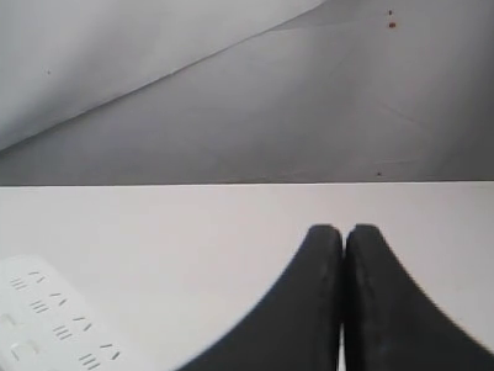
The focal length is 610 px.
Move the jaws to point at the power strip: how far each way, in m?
Jog 0.177 metres left and 0.208 metres down.
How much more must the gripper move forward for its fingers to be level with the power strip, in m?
Roughly 0.221 metres.
